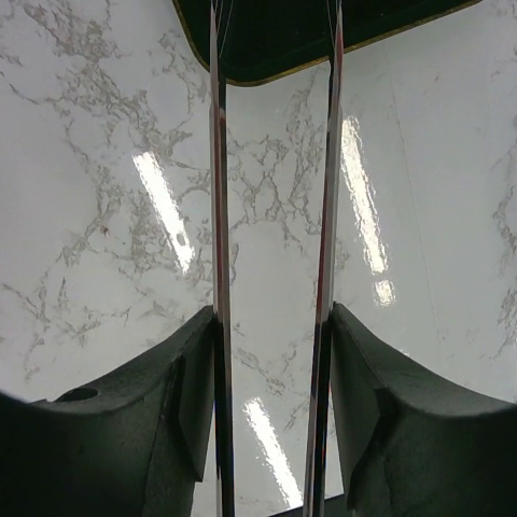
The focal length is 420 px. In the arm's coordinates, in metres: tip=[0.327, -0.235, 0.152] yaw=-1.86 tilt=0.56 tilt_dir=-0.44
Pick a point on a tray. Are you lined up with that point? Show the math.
Tray: at (281, 32)
Where the gripper would land: (254, 221)
Offset right in the image ≈ 0.018 m
Offset up in the image ≈ 0.112 m
Image right, in the arm's axes = (cos(yaw), sin(yaw)) = (cos(-1.86), sin(-1.86)) = (-0.285, -0.958)
Image up, in the arm's axes = (-sin(yaw), cos(yaw)) = (0.958, -0.285)
Move = offset right × image right + offset up × image up = 0.018 × (-0.285, -0.958) + 0.112 × (0.958, -0.285) = (0.102, -0.049) m
New position = tip + move = (0.327, -0.235) + (0.102, -0.049) = (0.429, -0.284) m
Distance to move = √(0.102² + (-0.049)²) = 0.113 m
Lined up (within 0.02 m)? 0.113 ≥ 0.02, so no
